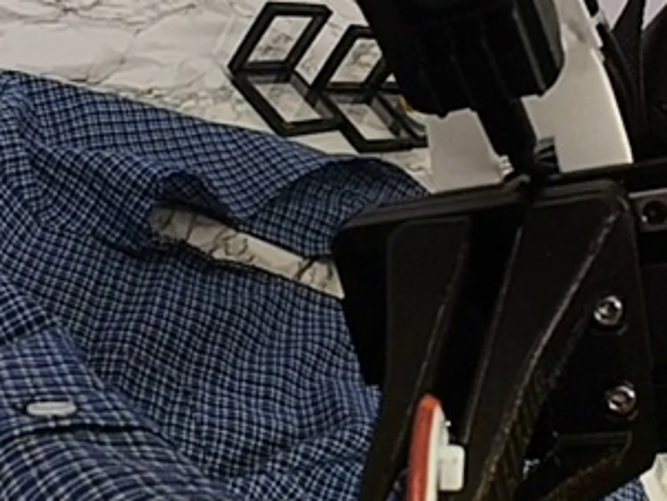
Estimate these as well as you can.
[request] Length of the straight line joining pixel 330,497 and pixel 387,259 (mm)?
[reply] 185 mm
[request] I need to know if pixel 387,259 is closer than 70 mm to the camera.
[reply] no
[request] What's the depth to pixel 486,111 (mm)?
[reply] 159 mm
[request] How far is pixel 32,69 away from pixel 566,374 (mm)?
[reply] 433 mm
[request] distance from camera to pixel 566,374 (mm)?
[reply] 148 mm
